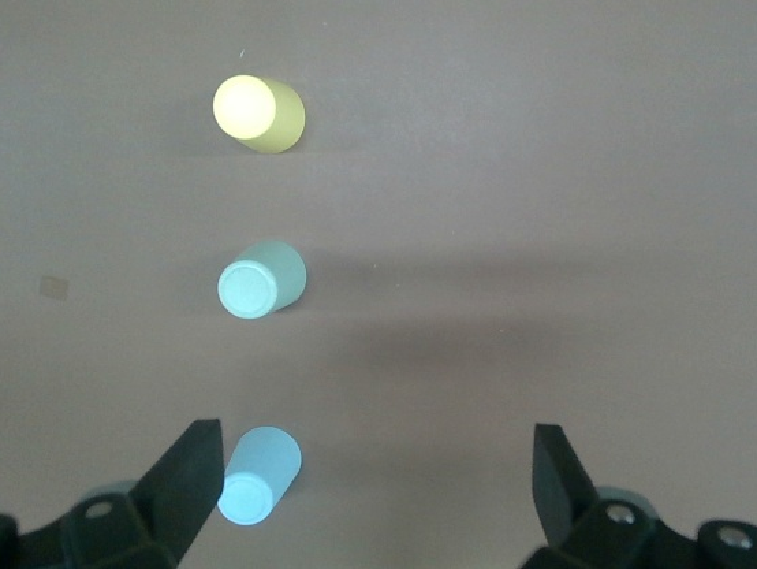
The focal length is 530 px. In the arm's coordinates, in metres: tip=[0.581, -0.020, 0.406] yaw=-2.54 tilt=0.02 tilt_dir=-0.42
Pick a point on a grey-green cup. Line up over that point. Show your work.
Grey-green cup: pixel (261, 281)
Where the gripper would land: (408, 262)
Offset right in the picture ≈ -0.133 m
Offset up in the picture ≈ -0.003 m
Picture right, in the arm's axes = (cos(yaw), sin(yaw)) = (cos(-2.54), sin(-2.54)) = (-0.824, -0.566)
Picture up, in the arm's axes = (-sin(yaw), cos(yaw)) = (0.566, -0.824)
Move = offset right · picture right + offset up · picture up = -0.133 · (-0.824, -0.566) + (-0.003) · (0.566, -0.824) = (0.108, 0.078) m
Goal = tip + move = (0.581, -0.020) + (0.108, 0.078) = (0.689, 0.058) m
Distance to move = √(0.108² + 0.078²) = 0.133 m
Already lined up (within 0.02 m)? 0.133 ≥ 0.02, so no
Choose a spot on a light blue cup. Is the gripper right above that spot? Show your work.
Light blue cup: pixel (257, 475)
Where the gripper would land: (408, 262)
Offset right in the picture ≈ -0.151 m
Offset up in the picture ≈ -0.196 m
Picture right, in the arm's axes = (cos(yaw), sin(yaw)) = (cos(-2.54), sin(-2.54)) = (-0.824, -0.566)
Picture up, in the arm's axes = (-sin(yaw), cos(yaw)) = (0.566, -0.824)
Move = offset right · picture right + offset up · picture up = -0.151 · (-0.824, -0.566) + (-0.196) · (0.566, -0.824) = (0.013, 0.247) m
Goal = tip + move = (0.581, -0.020) + (0.013, 0.247) = (0.594, 0.227) m
Distance to move = √(0.013² + 0.247²) = 0.247 m
Lined up (within 0.02 m)? 0.247 ≥ 0.02, so no
